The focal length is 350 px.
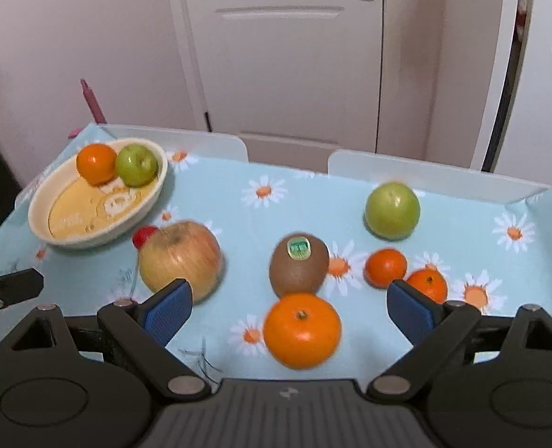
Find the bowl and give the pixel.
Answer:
(44,211)

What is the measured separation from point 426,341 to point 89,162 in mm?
449

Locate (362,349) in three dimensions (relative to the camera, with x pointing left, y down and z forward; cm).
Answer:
(-6.8, 10.0, 25.8)

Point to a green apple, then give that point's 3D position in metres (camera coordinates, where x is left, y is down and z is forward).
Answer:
(136,165), at (0.170, -0.069, 0.396)

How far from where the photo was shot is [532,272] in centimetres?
27.6

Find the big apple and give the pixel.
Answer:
[181,260]

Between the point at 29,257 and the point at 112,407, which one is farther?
the point at 29,257

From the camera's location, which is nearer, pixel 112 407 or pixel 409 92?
pixel 112 407

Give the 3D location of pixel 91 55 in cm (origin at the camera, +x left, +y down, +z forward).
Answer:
(59.4, -52.3, 90.3)

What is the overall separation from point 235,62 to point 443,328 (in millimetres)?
1390

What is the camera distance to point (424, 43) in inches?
38.08

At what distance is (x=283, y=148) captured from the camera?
1.513 meters

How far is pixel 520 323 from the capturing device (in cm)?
7.2

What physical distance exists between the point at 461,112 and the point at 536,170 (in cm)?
19.5

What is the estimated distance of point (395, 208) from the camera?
12.01 inches

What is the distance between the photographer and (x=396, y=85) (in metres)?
1.118

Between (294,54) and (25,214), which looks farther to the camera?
(294,54)

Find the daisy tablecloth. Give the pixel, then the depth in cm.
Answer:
[461,204], 35.2 cm

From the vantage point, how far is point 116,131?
488mm

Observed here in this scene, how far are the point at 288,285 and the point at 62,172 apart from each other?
37.4cm

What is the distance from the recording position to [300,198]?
385 mm

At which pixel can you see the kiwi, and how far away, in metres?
(299, 262), 0.283 metres
